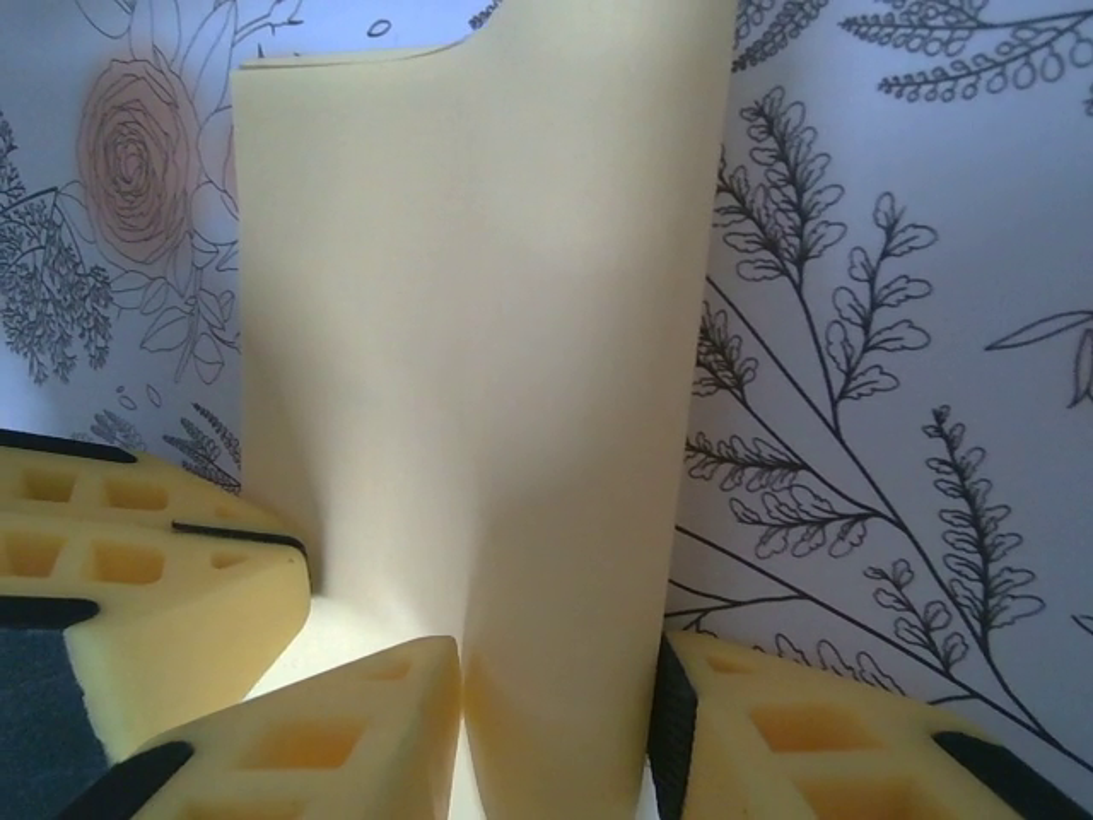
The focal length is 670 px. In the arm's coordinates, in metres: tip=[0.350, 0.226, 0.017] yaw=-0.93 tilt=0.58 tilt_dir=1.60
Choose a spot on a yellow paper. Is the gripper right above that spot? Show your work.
Yellow paper: at (475, 217)
Going straight down, the gripper lands at: (560, 663)
Offset right in the image ~ -0.013 m
Offset up in the image ~ 0.062 m
Image right, in the arm's axes = (cos(yaw), sin(yaw)) = (cos(-0.93), sin(-0.93)) = (0.598, -0.802)
Image up, in the arm's axes = (-sin(yaw), cos(yaw)) = (0.802, 0.598)
Move = offset right * image right + offset up * image up = -0.013 * (0.598, -0.802) + 0.062 * (0.802, 0.598) = (0.042, 0.048) m
Target = tip + move = (0.350, 0.226) + (0.042, 0.048) = (0.392, 0.274) m
Distance to move = sqrt(0.042**2 + 0.048**2) = 0.064 m
Lined up (within 0.02 m)? 0.064 >= 0.02, so no
